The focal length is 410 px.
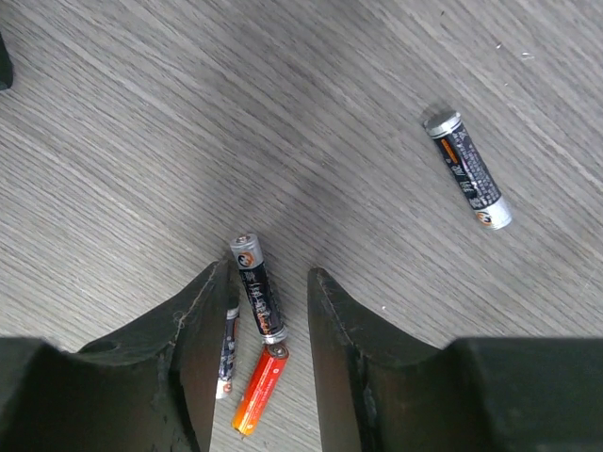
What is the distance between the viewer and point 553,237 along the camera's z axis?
0.151 m

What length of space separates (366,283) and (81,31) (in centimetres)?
12.7

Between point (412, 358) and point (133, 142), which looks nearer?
point (412, 358)

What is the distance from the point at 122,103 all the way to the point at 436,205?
4.35 inches

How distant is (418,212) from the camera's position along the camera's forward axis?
145mm

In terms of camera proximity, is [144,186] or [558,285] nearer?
[144,186]

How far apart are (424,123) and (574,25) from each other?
0.164 ft

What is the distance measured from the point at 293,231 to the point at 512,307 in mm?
90

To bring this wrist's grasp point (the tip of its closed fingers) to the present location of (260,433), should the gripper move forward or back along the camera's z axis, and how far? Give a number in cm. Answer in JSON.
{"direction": "forward", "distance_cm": 3.2}

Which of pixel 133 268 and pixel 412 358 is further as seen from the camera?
pixel 133 268

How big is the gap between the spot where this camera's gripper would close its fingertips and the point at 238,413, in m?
0.065

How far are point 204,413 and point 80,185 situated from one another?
88 millimetres

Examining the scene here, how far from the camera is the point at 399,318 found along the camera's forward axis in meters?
0.161

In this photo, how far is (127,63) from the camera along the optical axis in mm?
123

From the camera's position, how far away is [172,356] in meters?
0.070

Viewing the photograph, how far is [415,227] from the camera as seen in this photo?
0.483 feet

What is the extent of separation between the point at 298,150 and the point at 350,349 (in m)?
0.079

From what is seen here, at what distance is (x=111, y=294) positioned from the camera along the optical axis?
5.98 inches

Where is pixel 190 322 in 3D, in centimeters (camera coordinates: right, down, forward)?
(-2.4, 2.1, 8.8)

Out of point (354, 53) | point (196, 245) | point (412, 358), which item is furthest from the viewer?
point (196, 245)

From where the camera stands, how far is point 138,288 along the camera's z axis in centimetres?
15.2

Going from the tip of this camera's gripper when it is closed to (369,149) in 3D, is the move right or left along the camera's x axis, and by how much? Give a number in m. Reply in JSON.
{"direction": "right", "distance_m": 0.035}

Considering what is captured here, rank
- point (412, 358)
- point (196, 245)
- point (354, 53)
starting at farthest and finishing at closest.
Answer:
point (196, 245)
point (354, 53)
point (412, 358)

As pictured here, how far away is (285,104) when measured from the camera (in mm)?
130

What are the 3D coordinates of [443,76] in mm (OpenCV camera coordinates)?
(44, -46, 129)

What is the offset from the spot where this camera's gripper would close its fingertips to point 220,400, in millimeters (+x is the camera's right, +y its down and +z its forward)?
(-22, 58, 24)

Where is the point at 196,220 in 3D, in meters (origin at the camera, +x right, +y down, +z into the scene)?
(-0.037, -0.002, 0.143)
